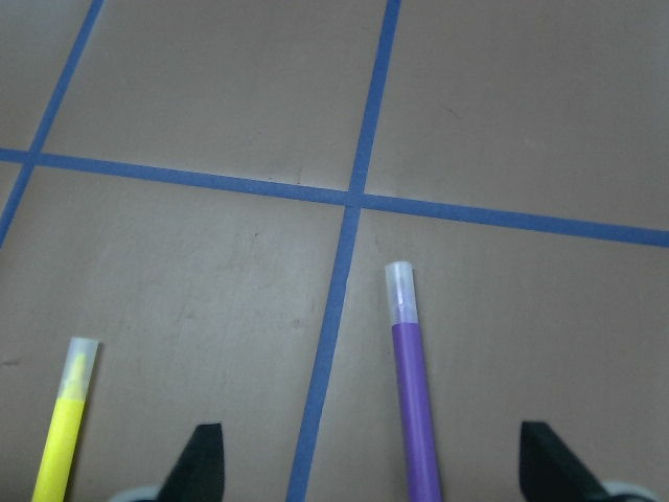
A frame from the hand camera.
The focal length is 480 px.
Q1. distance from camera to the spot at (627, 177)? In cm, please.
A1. 28.5 cm

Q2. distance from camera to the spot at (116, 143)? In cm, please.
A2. 34.3 cm

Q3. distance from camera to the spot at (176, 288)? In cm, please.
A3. 30.2 cm

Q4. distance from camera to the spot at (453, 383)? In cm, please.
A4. 26.2 cm

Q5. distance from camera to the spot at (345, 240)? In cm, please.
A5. 29.6 cm

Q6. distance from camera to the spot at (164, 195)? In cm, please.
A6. 32.4 cm

